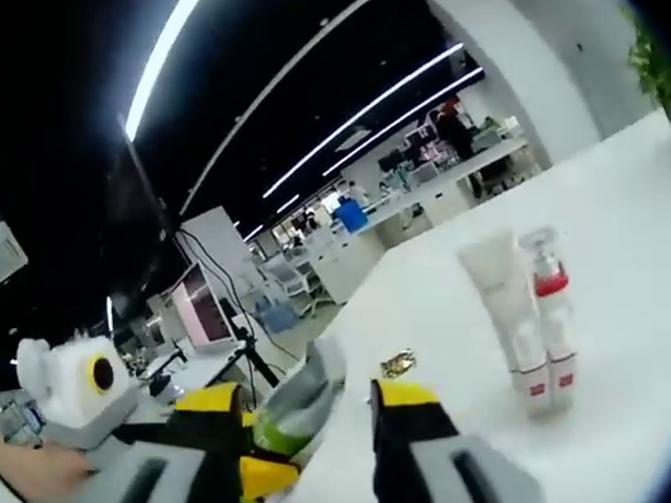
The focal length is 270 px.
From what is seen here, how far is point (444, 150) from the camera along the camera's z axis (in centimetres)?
407.9

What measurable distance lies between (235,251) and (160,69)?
3785 millimetres

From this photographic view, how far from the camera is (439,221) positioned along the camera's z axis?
2287 mm

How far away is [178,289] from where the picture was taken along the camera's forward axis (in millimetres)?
736

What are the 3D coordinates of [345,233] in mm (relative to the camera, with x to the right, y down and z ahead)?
(123, -213, 3192)

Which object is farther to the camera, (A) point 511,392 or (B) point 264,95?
(B) point 264,95

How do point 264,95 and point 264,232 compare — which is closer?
point 264,95

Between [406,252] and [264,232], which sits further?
[264,232]

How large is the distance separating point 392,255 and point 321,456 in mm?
930

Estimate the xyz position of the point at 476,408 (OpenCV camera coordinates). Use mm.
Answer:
(173, 180, 241)

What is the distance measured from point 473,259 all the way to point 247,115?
3197mm

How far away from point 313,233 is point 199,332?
257.4 centimetres

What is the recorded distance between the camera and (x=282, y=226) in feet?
16.517

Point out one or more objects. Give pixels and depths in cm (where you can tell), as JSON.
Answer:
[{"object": "red-capped pump bottle", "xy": [552, 318]}, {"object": "white tube", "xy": [499, 305], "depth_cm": 21.2}]

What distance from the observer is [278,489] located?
0.102m

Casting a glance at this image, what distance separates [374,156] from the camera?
549.6 centimetres

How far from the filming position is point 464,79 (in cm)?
422.8

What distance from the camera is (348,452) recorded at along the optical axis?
0.285m
